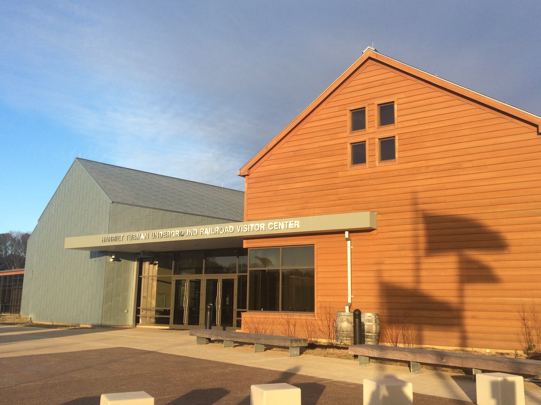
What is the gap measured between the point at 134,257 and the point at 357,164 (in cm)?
1405

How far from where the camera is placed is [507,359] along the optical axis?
29.5 ft

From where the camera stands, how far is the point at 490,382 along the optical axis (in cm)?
759

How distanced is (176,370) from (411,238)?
25.5 ft

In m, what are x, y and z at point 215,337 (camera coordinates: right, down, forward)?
(-1.65, 4.10, 15.58)

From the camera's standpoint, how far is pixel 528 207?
1348 cm

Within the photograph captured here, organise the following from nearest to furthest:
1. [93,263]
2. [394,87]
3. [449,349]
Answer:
[449,349] < [394,87] < [93,263]

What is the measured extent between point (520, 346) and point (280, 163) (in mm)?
9609

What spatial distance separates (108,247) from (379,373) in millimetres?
16491

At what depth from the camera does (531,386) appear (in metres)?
9.43

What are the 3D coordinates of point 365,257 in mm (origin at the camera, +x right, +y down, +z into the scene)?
(2935, 1690, 15802)

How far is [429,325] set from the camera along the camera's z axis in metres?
14.4

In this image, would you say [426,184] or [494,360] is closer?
[494,360]

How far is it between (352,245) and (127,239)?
10596mm

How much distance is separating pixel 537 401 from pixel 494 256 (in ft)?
20.0

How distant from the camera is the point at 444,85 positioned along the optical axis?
1528 centimetres

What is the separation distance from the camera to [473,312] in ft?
45.2

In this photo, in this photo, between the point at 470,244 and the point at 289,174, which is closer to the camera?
the point at 470,244

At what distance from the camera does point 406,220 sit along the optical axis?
1520 cm

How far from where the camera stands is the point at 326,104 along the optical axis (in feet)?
58.1

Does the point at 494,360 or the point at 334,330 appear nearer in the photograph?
the point at 494,360

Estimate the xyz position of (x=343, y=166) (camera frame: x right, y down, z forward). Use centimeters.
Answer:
(241, -117, 1687)

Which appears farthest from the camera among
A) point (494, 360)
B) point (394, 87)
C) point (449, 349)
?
point (394, 87)
